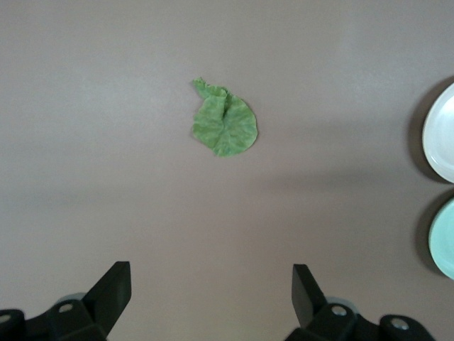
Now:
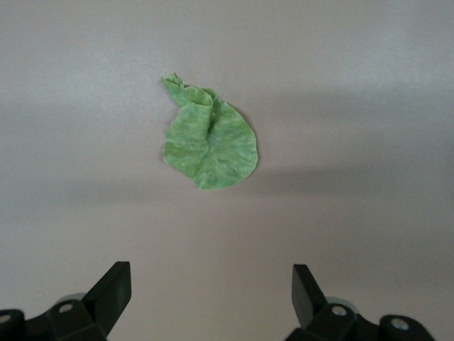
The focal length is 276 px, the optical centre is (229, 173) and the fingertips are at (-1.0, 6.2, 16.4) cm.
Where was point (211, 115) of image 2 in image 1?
[225, 104]
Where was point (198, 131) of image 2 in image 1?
[216, 114]
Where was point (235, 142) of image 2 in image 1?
[241, 122]
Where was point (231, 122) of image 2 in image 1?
[239, 108]
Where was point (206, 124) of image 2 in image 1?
[222, 109]
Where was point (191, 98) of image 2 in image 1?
[212, 92]
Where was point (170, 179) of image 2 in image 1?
[197, 150]
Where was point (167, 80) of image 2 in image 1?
[196, 81]
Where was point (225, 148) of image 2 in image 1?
[234, 127]
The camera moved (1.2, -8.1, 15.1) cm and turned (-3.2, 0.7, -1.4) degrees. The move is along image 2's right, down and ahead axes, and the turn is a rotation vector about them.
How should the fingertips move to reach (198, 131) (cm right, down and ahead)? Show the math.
In image 1: (216, 114)
Lens distortion: small
Without the rotation = (216, 114) rotated by (3.2, -0.7, 1.4) degrees = (214, 97)
Disparity in y = 97 − 131 = -34 px
Pixels from centre = 97 − 173 = -76 px
Depth = (focal length × move down − pixels from centre × move ahead) ÷ disparity = (276 × (-8.1) − (-76) × 15.1) ÷ (-34) = (-2235.6 − (-1147.6)) ÷ (-34) = -1088 ÷ (-34) = 32.0 cm
Right of the camera = (x − centre x) × depth ÷ focal length = (198 − 229) × 32.0 ÷ 276 = -3.6 cm
Down from the camera = (y − centre y) × depth ÷ focal length = (131 − 173) × 32.0 ÷ 276 = -4.9 cm
Offset = (right, down, depth) − fingertips = (-3.6, -4.9, 32.0) − (-1.0, 6.2, 16.4) = (-2.6, -11.1, 15.6) cm
Between the fingers? no
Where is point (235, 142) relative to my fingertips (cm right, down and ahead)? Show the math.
In image 1: (241, 122)
Lens distortion: small
Without the rotation = (241, 122) rotated by (3.2, -0.7, 1.4) degrees = (239, 106)
Disparity in y = 106 − 142 = -36 px
Pixels from centre = 106 − 173 = -67 px
Depth = (focal length × move down − pixels from centre × move ahead) ÷ disparity = (276 × (-8.1) − (-67) × 15.1) ÷ (-36) = (-2235.6 − (-1011.7)) ÷ (-36) = -1223.9 ÷ (-36) = 34.0 cm
Right of the camera = (x − centre x) × depth ÷ focal length = (235 − 229) × 34.0 ÷ 276 = 0.7 cm
Down from the camera = (y − centre y) × depth ÷ focal length = (142 − 173) × 34.0 ÷ 276 = -3.8 cm
Offset = (right, down, depth) − fingertips = (0.7, -3.8, 34.0) − (-1.0, 6.2, 16.4) = (1.7, -10.0, 17.6) cm
Between the fingers? no
